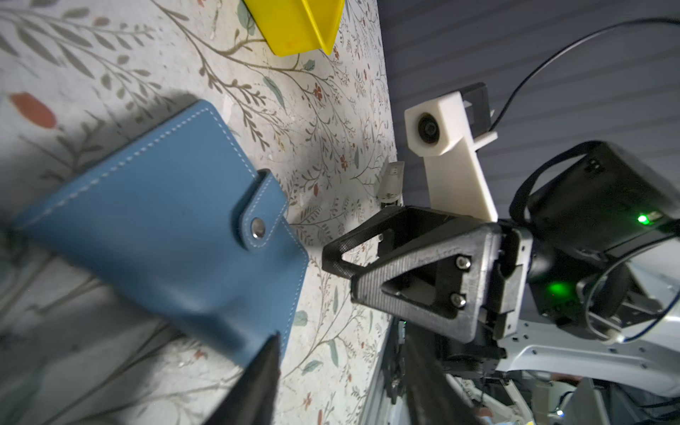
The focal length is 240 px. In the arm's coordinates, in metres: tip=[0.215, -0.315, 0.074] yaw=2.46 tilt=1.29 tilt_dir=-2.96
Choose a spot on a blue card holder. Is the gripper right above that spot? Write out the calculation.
Blue card holder: pixel (152, 220)
Spot straight below the gripper: (260, 342)
Error right in the picture: about -0.056 m
Error up in the picture: about 0.040 m
Picture right, in the arm's axes = (cos(yaw), sin(yaw)) = (cos(2.46), sin(2.46)) = (-0.777, 0.630)
Picture up, in the arm's axes = (-sin(yaw), cos(yaw)) = (-0.630, -0.777)
Move = error right * picture right + error up * picture up = -0.056 * (-0.777, 0.630) + 0.040 * (-0.630, -0.777) = (0.018, -0.066) m
New position = tip + move = (0.215, -0.315) + (0.018, -0.066) = (0.233, -0.381) m
Length of the move = sqrt(0.018^2 + (-0.066)^2) = 0.068 m
Lined up (within 0.02 m)? 0.068 >= 0.02, so no
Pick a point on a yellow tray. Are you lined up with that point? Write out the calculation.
Yellow tray: pixel (298, 25)
Spot straight below the gripper: (260, 342)
Error right in the picture: about -0.016 m (measured in the arm's xy plane; from this camera angle, the point appears right of the landing spot)
Error up in the picture: about 0.167 m
Picture right, in the arm's axes = (cos(yaw), sin(yaw)) = (cos(2.46), sin(2.46)) = (-0.777, 0.630)
Picture up, in the arm's axes = (-sin(yaw), cos(yaw)) = (-0.630, -0.777)
Move = error right * picture right + error up * picture up = -0.016 * (-0.777, 0.630) + 0.167 * (-0.630, -0.777) = (-0.093, -0.140) m
New position = tip + move = (0.215, -0.315) + (-0.093, -0.140) = (0.122, -0.455) m
Length of the move = sqrt((-0.093)^2 + (-0.140)^2) = 0.168 m
Lined up (within 0.02 m)? 0.168 >= 0.02, so no
